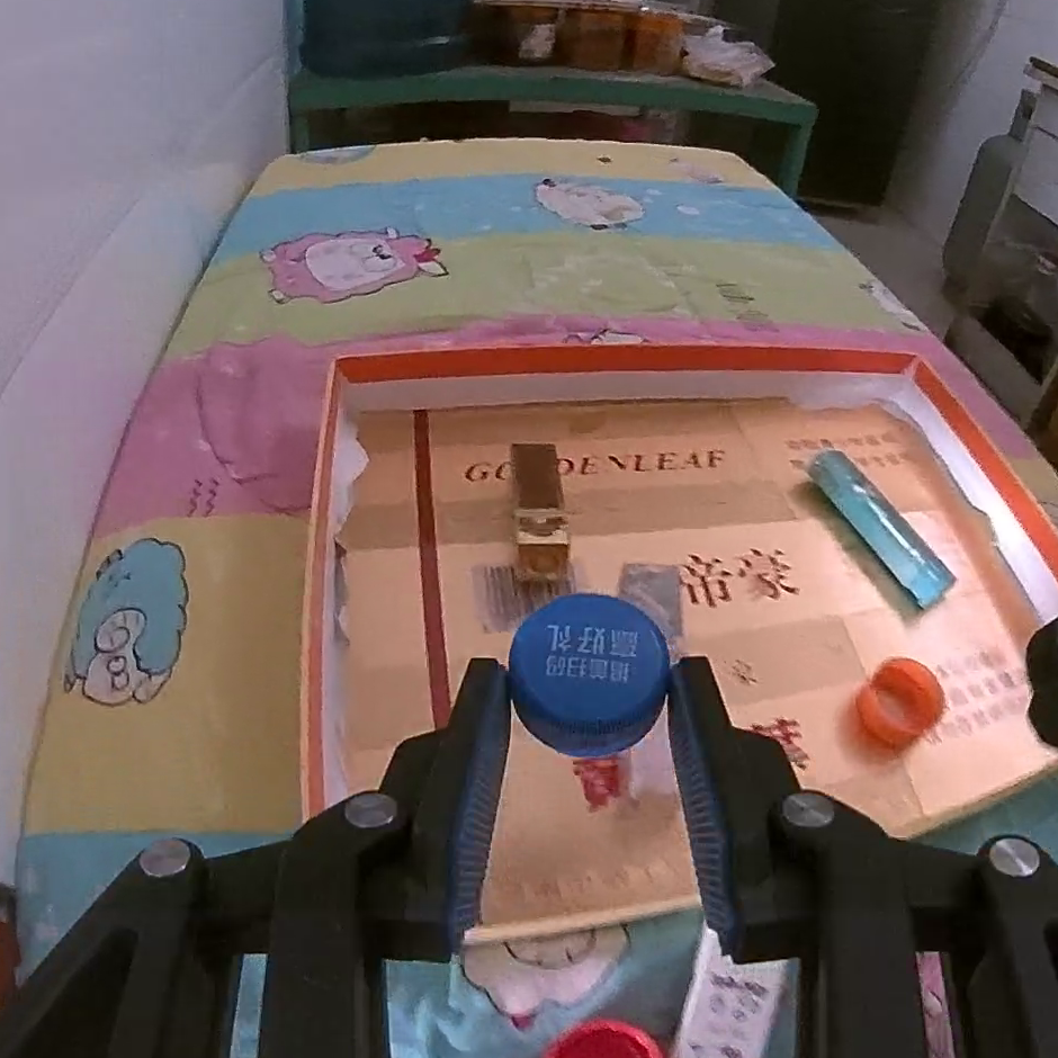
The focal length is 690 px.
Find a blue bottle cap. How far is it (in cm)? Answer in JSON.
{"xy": [584, 665], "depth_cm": 11.8}
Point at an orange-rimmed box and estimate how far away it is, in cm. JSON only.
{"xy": [684, 447], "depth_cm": 31.0}
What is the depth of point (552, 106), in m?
1.579
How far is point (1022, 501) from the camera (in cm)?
27.6
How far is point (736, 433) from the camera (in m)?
0.322
